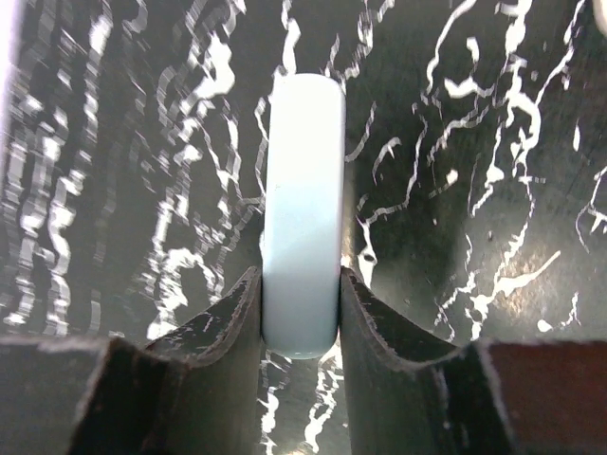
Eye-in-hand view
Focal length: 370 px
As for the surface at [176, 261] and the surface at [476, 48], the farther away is the surface at [176, 261].
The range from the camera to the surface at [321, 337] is 0.129 m.
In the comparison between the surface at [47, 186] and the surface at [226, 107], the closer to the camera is the surface at [226, 107].
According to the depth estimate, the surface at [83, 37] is 0.310 m from the camera.
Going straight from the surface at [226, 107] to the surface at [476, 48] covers 0.160 m.
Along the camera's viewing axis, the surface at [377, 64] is 0.217 m out.
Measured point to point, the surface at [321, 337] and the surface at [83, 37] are 0.333 m apart.
